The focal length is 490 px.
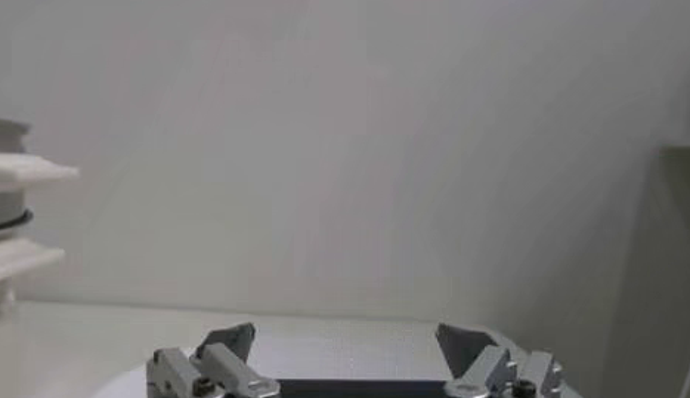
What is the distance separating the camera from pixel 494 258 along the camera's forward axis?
68.5 cm

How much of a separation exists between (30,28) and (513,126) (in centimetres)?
63.3

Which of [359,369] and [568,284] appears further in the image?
[568,284]

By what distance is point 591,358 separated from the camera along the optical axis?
0.72 m

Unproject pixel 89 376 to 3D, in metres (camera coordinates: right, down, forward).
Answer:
(-0.235, 0.163, 0.426)

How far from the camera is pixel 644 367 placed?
0.73 metres

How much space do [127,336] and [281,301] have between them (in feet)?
0.66

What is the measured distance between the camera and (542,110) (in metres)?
0.67

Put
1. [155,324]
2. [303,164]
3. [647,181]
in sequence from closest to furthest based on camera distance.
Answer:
[155,324] < [303,164] < [647,181]

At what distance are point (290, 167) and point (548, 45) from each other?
1.257ft

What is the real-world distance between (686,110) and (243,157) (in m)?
0.62

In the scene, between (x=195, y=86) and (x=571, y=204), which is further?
(x=571, y=204)

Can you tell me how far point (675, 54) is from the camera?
69.1 cm

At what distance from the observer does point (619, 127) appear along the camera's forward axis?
691mm

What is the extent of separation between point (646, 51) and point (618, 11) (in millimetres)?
68

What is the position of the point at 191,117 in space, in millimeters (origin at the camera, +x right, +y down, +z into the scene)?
(-198, -104, 617)

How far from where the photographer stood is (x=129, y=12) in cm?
59.7

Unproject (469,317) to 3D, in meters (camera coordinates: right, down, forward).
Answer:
(0.176, 0.168, 0.689)

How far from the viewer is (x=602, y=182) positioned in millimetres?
696

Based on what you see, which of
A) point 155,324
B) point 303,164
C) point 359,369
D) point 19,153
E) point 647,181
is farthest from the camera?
point 647,181

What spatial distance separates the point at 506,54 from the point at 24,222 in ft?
1.93

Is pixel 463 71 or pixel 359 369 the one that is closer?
pixel 359 369

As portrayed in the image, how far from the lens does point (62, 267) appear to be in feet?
2.00
